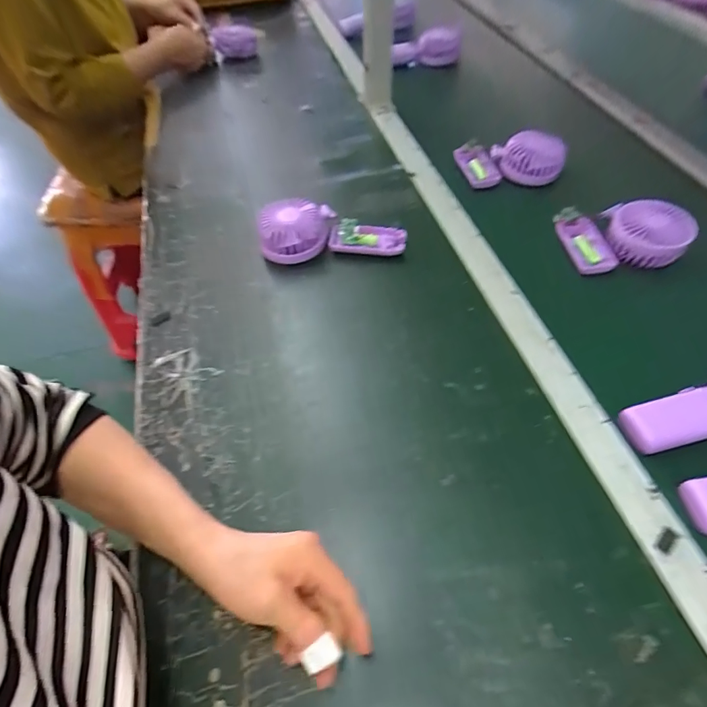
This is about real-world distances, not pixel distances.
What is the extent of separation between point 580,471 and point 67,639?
38.4 cm

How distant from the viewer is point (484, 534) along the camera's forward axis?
0.346 m

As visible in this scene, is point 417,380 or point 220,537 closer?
point 220,537

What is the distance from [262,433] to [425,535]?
174 millimetres

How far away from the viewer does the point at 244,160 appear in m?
0.962

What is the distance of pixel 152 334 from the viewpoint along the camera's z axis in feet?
1.608

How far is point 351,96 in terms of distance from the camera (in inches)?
31.15

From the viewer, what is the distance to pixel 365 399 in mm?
415

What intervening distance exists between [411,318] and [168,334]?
0.276m

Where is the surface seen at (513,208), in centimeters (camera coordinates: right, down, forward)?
(26.2, -23.8, 70.0)

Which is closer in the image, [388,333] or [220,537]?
[220,537]

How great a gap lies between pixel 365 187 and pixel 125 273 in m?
1.076

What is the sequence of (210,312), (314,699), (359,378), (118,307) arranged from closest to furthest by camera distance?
1. (314,699)
2. (359,378)
3. (210,312)
4. (118,307)

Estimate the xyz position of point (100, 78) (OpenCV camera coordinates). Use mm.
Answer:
(-468, -510, 791)

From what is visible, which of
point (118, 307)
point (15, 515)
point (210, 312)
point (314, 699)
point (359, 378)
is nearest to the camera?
point (15, 515)

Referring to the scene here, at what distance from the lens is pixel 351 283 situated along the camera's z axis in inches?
20.44

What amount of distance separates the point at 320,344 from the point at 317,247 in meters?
0.151

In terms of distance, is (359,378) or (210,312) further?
(210,312)

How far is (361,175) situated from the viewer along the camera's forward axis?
0.676m

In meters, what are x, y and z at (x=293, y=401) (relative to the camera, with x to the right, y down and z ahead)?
(-0.060, 0.048, 0.426)

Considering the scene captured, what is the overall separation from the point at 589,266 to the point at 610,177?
19.65 inches

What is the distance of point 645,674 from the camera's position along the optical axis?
0.292m

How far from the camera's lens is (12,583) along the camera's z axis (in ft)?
0.693
